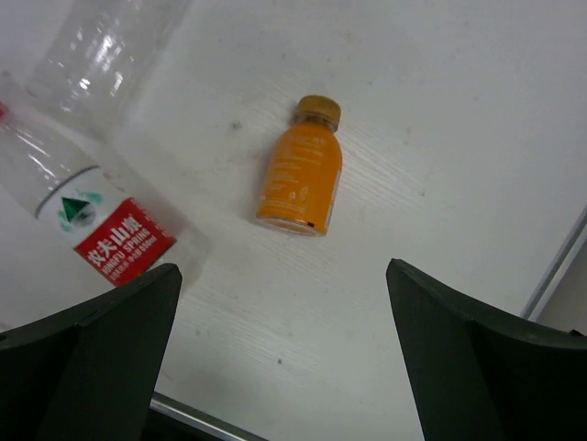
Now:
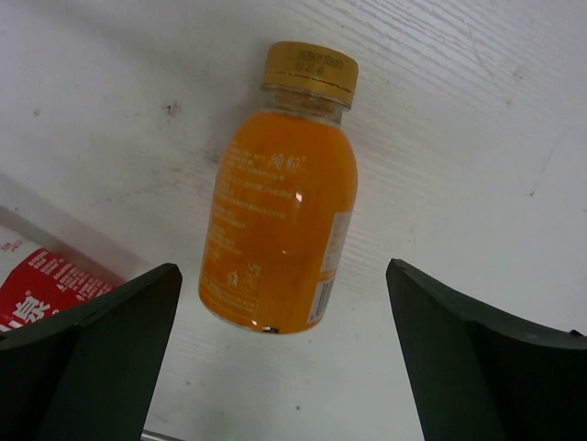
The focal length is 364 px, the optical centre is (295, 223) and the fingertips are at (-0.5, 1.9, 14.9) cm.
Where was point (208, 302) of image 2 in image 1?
[271, 212]
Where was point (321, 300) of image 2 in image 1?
[329, 216]
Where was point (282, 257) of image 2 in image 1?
[317, 184]
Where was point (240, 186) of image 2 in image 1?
[298, 150]
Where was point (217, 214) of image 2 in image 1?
[281, 166]
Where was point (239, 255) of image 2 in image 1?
[297, 183]
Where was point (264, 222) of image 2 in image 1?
[310, 166]
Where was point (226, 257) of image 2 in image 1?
[288, 185]
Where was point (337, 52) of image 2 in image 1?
[335, 103]
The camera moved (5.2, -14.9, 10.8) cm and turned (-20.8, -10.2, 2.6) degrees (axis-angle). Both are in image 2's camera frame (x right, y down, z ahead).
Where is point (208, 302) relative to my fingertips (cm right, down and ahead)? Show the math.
In image 1: (271, 212)
Lens distortion: small
With the camera's turn undone = (271, 212) rotated by (20.8, 10.2, -2.6) degrees = (334, 71)
Parallax in y = 71 - 302 = -231 px
Pixels from centre = 71 - 223 = -152 px
Depth = (focal length × move down - pixels from centre × move ahead) / parallax = (364 × (-14.9) - (-152) × 10.8) / (-231) = (-5423.6 - (-1641.6)) / (-231) = -3782 / (-231) = 16.4 cm
Right of the camera = (x - centre x) × depth / focal length = (208 - 295) × 16.4 / 364 = -3.9 cm
Down from the camera = (y - centre y) × depth / focal length = (302 - 223) × 16.4 / 364 = 3.6 cm
Offset = (right, down, depth) - fingertips = (-3.9, 3.6, 16.4) - (-0.5, 1.9, 14.9) = (-3.4, 1.7, 1.5) cm
Between the fingers? no
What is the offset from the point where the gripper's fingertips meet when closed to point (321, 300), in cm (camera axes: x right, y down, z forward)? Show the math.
In image 1: (329, 216)
Lens distortion: small
With the camera's turn undone = (329, 216) rotated by (20.8, 10.2, -2.6) degrees = (399, 70)
Parallax in y = 70 - 300 = -230 px
Pixels from centre = 70 - 223 = -153 px
Depth = (focal length × move down - pixels from centre × move ahead) / parallax = (364 × (-14.9) - (-153) × 10.8) / (-230) = (-5423.6 - (-1652.4)) / (-230) = -3771.2 / (-230) = 16.4 cm
Right of the camera = (x - centre x) × depth / focal length = (321 - 295) × 16.4 / 364 = 1.2 cm
Down from the camera = (y - centre y) × depth / focal length = (300 - 223) × 16.4 / 364 = 3.5 cm
Offset = (right, down, depth) - fingertips = (1.2, 3.5, 16.4) - (-0.5, 1.9, 14.9) = (1.7, 1.6, 1.5) cm
Between the fingers? no
